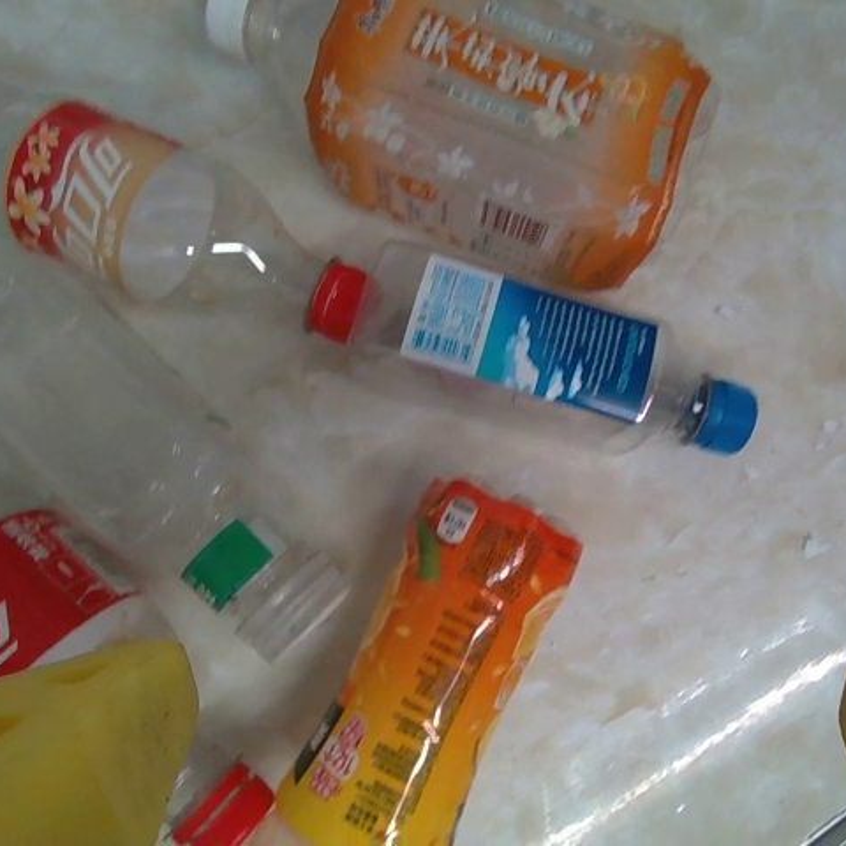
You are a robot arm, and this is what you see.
Which object is physically narrower, the blue cap seen at (727, 427) or the blue-capped bottle seen at (445, 330)? Answer: The blue cap
In the wrist camera image, does the blue cap seen at (727, 427) need to be moved right or left to be at the orange juice bottle seen at (527, 131)? Answer: Left
To get to the blue-capped bottle seen at (445, 330) in this view, which way must the blue cap seen at (727, 427) slide, left or right? Answer: Left
To reach the orange juice bottle seen at (527, 131), which vertical direction in the picture must the blue-capped bottle seen at (445, 330) travel? Answer: Up
Looking from the orange juice bottle seen at (527, 131) in the image, is the blue cap seen at (727, 427) up or down? Answer: Down
